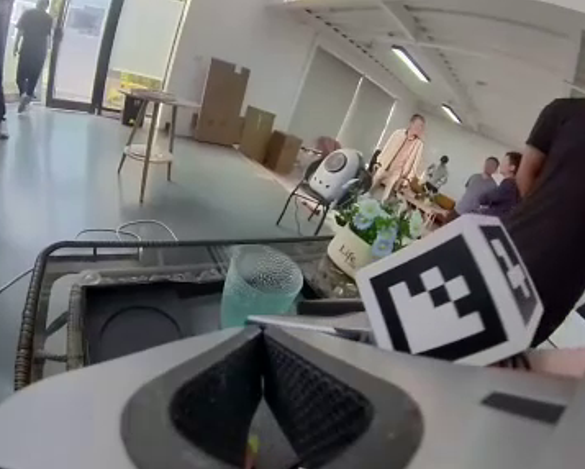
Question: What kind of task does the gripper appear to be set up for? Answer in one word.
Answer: Grasping

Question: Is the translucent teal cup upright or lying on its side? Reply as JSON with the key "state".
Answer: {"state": "upright"}

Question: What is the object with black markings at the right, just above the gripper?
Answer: It is a white cube with black square marker patterns on its faces.

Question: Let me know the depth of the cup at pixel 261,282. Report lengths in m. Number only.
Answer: 0.243

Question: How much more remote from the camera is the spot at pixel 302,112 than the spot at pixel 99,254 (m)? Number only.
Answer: 4.097

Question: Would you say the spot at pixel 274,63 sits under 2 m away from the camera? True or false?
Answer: False

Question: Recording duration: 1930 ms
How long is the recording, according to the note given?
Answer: 1930 ms

